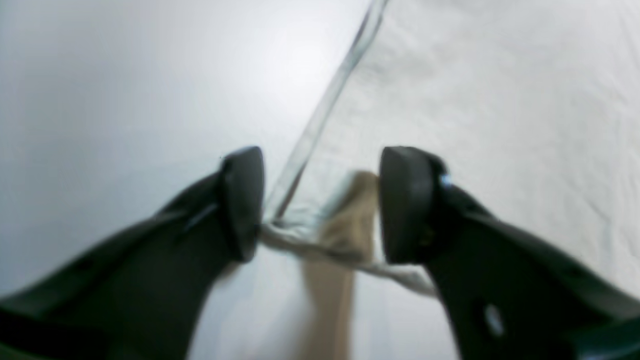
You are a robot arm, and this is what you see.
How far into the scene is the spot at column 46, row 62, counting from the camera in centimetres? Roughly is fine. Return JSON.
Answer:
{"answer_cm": 10}
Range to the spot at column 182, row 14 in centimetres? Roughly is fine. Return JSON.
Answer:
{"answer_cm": 11}
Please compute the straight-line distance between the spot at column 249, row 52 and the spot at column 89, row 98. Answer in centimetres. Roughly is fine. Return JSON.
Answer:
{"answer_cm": 6}
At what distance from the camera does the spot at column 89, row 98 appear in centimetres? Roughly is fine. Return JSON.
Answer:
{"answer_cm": 10}
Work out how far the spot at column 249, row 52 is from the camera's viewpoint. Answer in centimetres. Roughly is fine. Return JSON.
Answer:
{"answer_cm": 12}
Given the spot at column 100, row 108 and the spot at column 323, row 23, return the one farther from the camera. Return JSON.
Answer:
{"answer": "spot at column 323, row 23"}
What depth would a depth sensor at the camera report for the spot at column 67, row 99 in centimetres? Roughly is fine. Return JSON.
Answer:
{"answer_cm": 10}
